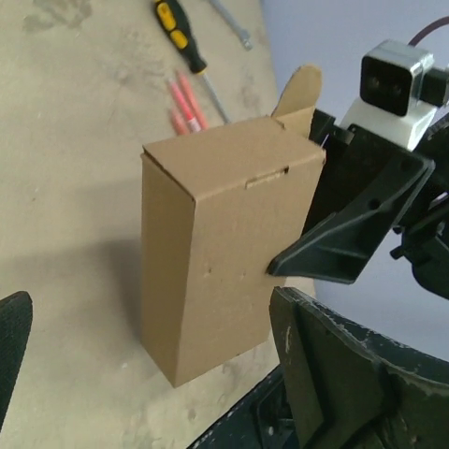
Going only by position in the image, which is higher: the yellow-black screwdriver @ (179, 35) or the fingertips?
The yellow-black screwdriver @ (179, 35) is higher in the image.
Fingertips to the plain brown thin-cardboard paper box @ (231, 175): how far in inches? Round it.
The plain brown thin-cardboard paper box @ (231, 175) sits 3 inches from the gripper's fingertips.
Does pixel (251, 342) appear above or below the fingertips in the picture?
In the picture, pixel (251, 342) is below the fingertips.
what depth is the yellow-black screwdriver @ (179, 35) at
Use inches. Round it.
The yellow-black screwdriver @ (179, 35) sits 18 inches from the camera.
